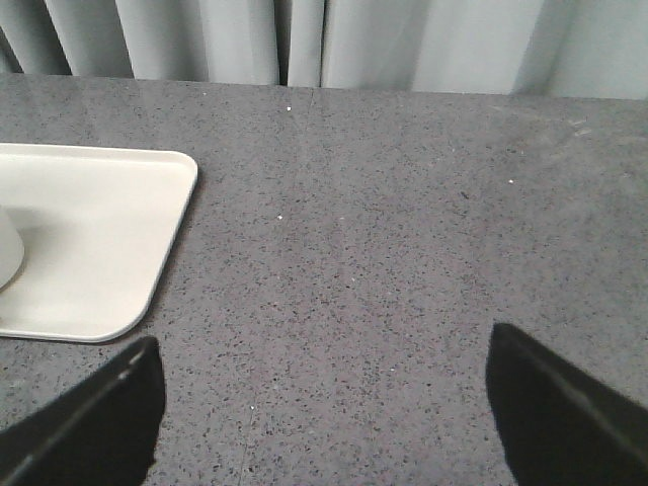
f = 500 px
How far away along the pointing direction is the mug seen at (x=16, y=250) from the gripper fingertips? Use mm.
282
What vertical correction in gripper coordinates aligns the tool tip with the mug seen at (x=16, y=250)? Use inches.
down by 3.5
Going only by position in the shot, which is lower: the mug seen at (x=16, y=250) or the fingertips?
the fingertips
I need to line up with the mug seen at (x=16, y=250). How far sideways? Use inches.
left by 10.0
